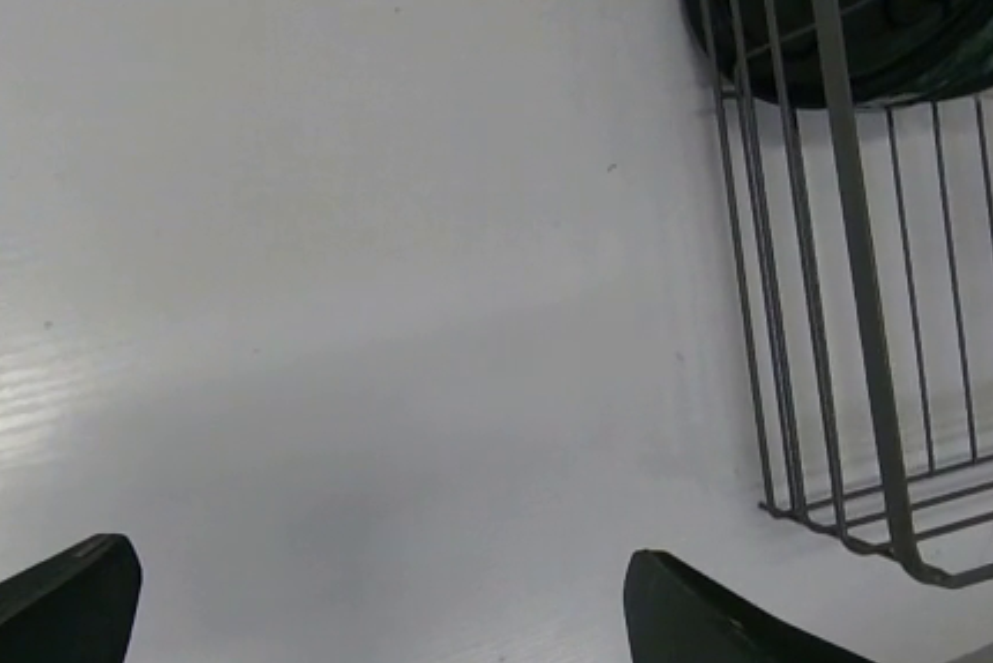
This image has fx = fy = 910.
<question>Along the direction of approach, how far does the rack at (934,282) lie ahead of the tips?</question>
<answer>29.4 centimeters in the pointing direction.</answer>
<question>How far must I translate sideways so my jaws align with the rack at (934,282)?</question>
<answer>It comes to 27.8 centimeters right.</answer>
